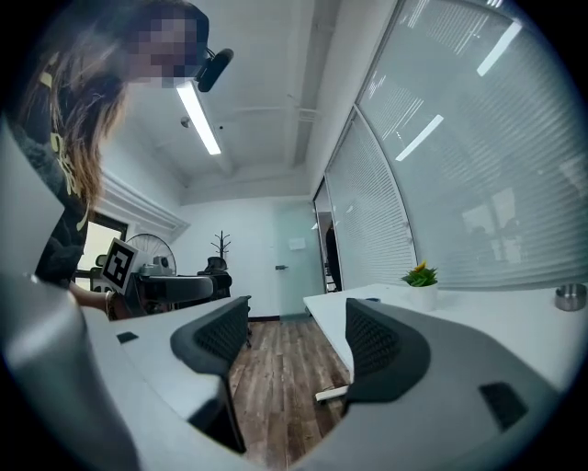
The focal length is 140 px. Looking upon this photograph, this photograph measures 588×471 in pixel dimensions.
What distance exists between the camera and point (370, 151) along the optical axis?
3.148 feet

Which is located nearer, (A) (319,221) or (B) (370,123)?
(B) (370,123)

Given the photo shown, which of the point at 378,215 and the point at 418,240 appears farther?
the point at 378,215

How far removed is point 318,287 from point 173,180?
4062 millimetres

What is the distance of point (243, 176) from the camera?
10.314ft

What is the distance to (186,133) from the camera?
1.927 m

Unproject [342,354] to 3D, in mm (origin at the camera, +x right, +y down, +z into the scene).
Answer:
(114, 299, 258)

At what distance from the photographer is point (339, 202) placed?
1.677 metres

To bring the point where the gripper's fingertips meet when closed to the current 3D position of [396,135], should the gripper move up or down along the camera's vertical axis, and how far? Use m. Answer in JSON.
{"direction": "up", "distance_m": 0.656}

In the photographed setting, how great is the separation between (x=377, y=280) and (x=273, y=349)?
1.449 m

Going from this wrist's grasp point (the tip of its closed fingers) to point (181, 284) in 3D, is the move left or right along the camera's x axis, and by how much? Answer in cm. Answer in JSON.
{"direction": "left", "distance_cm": 11.4}

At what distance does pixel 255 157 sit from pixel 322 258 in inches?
108.51

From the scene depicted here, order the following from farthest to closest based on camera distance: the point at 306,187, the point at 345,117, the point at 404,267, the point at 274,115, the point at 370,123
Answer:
the point at 306,187 → the point at 274,115 → the point at 345,117 → the point at 370,123 → the point at 404,267

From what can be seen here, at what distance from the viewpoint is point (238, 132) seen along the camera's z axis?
2.261 m

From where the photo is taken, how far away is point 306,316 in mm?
2299

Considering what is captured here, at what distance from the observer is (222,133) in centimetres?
221.0

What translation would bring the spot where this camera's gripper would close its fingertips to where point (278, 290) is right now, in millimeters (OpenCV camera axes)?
(-291, 1042, 2314)

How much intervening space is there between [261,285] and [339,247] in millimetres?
1593

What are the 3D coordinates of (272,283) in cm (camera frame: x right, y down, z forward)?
(-41.8, 98.2, 244.9)

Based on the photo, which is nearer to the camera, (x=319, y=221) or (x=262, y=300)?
(x=262, y=300)

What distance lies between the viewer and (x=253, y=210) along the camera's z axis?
284.8 cm

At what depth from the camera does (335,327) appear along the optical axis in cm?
41.0

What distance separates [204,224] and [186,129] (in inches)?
77.28

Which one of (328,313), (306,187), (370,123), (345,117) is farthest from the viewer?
(306,187)

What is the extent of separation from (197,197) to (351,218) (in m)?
3.378

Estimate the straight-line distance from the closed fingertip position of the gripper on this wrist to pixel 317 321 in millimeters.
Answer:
514

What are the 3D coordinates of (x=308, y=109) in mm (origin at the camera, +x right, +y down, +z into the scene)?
(193, -1763, 1640)
